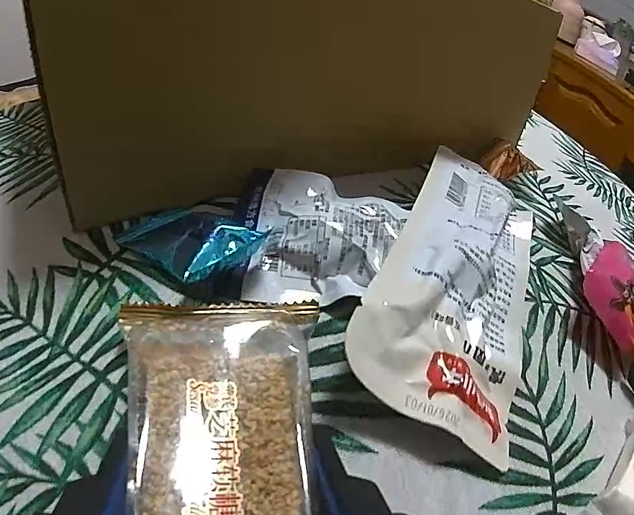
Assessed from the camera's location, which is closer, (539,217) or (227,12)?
(227,12)

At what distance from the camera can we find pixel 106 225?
181mm

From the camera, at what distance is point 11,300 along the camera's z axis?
5.57 inches

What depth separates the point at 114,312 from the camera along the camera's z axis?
0.484ft

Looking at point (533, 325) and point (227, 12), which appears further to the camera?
point (533, 325)

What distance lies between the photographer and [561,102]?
4.065 feet

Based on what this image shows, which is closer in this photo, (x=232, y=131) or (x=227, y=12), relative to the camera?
(x=227, y=12)

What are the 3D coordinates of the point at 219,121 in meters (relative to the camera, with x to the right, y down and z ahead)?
(-0.038, -0.058, 0.176)

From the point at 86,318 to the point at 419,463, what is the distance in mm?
126

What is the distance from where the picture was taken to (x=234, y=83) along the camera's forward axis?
167 mm

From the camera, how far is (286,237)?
17.4cm

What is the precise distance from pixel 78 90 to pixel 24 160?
11.8 cm

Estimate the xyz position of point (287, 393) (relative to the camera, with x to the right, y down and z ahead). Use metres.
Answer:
(-0.007, 0.037, 0.116)

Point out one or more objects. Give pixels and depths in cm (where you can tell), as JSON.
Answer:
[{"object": "red label", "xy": [465, 392], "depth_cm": 13.5}, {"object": "cardboard box", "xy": [286, 73], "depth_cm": 17.5}, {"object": "clear sesame-candy packet", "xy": [222, 462]}, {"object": "silver packet", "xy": [322, 231], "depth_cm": 17.2}]

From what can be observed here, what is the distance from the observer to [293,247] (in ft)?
0.562

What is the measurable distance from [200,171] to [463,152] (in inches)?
7.06

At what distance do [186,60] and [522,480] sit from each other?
0.192 metres

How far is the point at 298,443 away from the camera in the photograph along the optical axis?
10.6 centimetres
